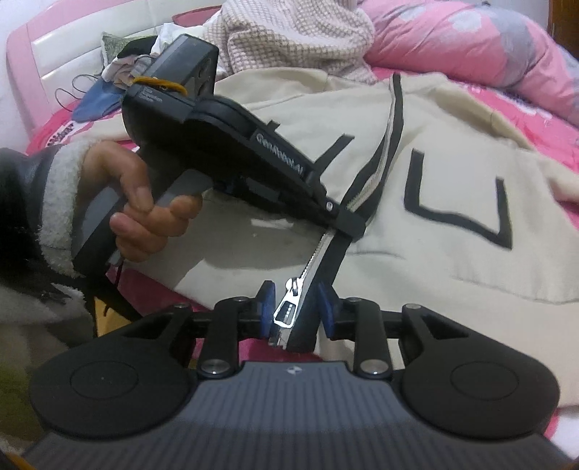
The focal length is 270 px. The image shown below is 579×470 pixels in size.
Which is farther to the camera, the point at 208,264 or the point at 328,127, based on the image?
the point at 328,127

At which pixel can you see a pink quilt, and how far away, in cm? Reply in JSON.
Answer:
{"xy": [470, 43], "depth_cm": 44.6}

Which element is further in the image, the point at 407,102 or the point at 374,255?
the point at 407,102

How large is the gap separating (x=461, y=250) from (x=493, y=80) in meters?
0.66

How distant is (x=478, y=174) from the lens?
0.835 ft

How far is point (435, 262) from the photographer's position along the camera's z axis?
0.18 meters

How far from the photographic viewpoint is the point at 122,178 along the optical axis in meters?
0.14

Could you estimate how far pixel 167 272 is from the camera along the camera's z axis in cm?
19.6

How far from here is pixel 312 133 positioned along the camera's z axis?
0.33 metres

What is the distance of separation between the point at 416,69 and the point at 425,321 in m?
0.71

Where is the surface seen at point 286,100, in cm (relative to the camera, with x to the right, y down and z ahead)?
(-1.1, -20.5, 41.6)

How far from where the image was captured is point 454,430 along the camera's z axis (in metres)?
0.03

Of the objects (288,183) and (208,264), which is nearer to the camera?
(288,183)

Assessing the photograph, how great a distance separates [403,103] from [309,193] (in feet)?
1.13

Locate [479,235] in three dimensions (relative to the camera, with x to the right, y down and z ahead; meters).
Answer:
(0.159, 0.009, 0.192)

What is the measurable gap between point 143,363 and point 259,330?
45 mm

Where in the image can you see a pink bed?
(543,119)

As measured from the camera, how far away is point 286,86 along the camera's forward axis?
45.6cm

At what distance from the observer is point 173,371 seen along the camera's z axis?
50 millimetres
